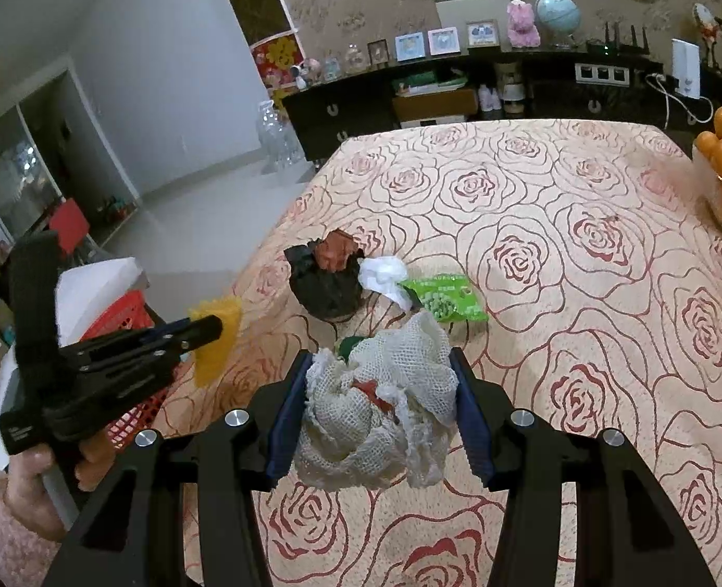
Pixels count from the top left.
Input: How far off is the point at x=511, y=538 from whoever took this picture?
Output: 4.1 centimeters.
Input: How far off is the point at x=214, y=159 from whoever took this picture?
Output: 231.2 centimeters.
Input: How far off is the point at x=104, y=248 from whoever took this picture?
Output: 253.8 centimeters.
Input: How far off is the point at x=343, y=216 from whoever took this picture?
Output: 40.1 centimeters.
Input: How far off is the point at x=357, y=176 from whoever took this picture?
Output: 47.2 centimeters.
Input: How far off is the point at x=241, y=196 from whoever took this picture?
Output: 174.8 centimeters.
